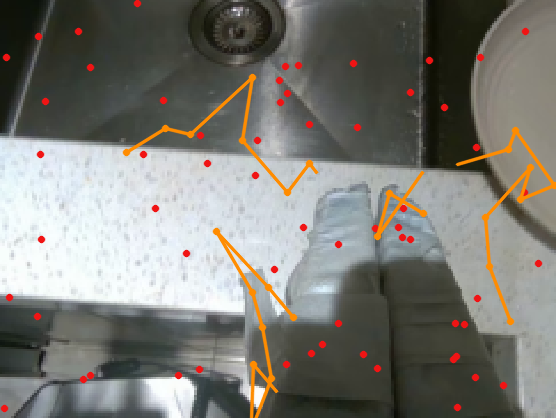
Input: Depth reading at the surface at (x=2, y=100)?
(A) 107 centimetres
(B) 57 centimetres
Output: (B) 57 centimetres
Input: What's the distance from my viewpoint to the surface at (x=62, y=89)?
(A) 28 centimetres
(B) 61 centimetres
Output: (B) 61 centimetres
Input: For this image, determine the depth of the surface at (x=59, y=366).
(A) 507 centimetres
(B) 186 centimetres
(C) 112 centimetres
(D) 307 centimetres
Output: (C) 112 centimetres
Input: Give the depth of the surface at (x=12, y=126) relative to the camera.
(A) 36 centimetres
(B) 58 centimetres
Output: (B) 58 centimetres
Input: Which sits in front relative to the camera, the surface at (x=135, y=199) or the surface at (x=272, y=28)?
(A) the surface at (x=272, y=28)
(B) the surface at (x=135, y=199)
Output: (B) the surface at (x=135, y=199)
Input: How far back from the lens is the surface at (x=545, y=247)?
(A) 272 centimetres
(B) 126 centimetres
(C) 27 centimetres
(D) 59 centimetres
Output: (C) 27 centimetres
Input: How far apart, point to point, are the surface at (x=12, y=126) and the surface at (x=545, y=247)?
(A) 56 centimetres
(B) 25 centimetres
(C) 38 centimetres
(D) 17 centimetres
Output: (A) 56 centimetres
